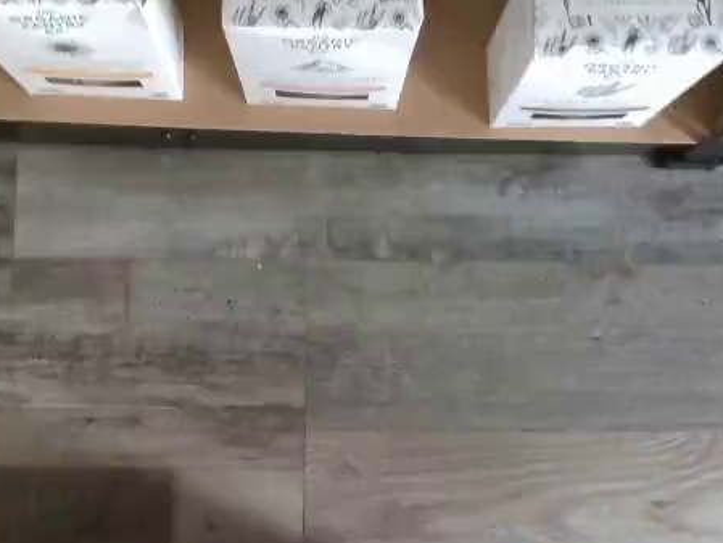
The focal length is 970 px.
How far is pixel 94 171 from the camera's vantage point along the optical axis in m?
0.828

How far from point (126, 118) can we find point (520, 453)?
1.384ft

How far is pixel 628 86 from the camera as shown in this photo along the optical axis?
65.6cm

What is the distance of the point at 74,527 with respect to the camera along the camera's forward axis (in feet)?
2.602

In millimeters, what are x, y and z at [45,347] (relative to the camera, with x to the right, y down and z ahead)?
(-263, 63, 809)

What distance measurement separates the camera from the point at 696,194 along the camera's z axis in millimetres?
848

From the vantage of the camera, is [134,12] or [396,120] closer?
[134,12]

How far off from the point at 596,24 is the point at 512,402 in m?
0.344

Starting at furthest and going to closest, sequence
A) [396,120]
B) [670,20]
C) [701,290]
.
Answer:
[701,290] → [396,120] → [670,20]

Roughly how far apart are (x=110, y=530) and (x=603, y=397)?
42.3 cm

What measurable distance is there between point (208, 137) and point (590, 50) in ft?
1.180

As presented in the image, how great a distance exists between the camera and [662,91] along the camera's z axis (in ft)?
2.206

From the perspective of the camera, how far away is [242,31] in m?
0.595

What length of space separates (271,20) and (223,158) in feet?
0.851

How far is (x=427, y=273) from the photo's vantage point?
0.829 meters

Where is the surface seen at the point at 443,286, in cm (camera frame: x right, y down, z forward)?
(7.0, 1.2, 82.8)

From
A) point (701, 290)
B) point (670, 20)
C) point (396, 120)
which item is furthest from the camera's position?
point (701, 290)

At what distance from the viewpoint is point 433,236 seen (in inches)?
32.83

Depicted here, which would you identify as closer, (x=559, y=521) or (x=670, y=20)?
(x=670, y=20)

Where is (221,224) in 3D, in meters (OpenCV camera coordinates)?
(-0.120, -0.040, 0.827)

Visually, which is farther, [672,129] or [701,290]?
[701,290]

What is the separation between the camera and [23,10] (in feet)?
1.931

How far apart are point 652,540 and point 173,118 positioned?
20.51 inches
